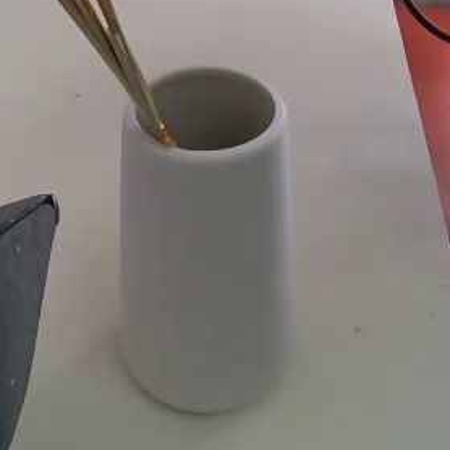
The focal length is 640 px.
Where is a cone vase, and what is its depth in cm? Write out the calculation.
Pixel: (206, 251)
Opposite edges: (120, 240), (290, 240)
Size in pixels = 290 − 120 = 170 px
Physical size ≈ 6.4 cm
Depth = focal length × physical size ÷ size in pixels = 640 × 6.4 ÷ 170 = 24.1 cm
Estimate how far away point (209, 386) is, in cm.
26.3
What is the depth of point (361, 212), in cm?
36.8
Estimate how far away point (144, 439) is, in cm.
27.0
